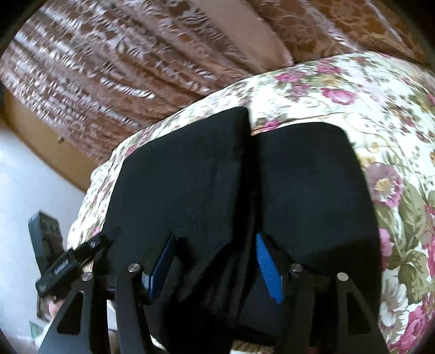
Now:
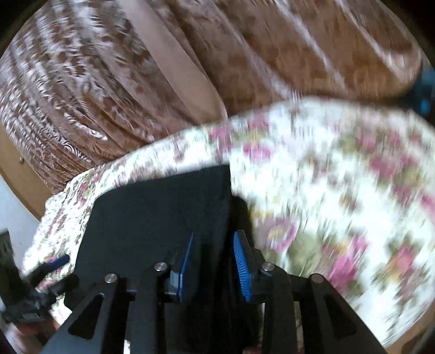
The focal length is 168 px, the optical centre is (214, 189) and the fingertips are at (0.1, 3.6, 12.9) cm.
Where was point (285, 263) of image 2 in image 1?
[398, 222]
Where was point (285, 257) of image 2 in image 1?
[398, 215]
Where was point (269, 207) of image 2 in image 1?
[370, 154]
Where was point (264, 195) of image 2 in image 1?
[362, 139]
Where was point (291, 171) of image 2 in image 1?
[380, 119]
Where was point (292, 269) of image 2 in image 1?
[405, 231]
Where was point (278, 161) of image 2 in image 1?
[364, 105]
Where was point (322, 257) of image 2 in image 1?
[427, 219]
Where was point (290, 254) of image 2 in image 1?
[401, 212]
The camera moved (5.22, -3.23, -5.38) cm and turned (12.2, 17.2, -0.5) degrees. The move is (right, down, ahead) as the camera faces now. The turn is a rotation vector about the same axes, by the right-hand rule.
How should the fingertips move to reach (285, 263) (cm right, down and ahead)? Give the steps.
Same point in image 1: (398, 222)
Lens distortion: too large to triangulate
Depth ≈ 16.3 cm
Right of the camera ≈ 8.0 cm
Down from the camera ≈ 8.2 cm
Offset = (right, down, depth) − fingertips = (8.0, 8.2, 16.3) − (0.1, 3.6, 12.9) = (7.9, 4.6, 3.4) cm
Between the fingers? no
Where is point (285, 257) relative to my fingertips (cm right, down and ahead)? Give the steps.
Same point in image 1: (398, 215)
Lens distortion: too large to triangulate
Depth ≈ 16.8 cm
Right of the camera ≈ 8.2 cm
Down from the camera ≈ 7.8 cm
Offset = (right, down, depth) − fingertips = (8.2, 7.8, 16.8) − (0.1, 3.6, 12.9) = (8.1, 4.2, 3.9) cm
Between the fingers? no
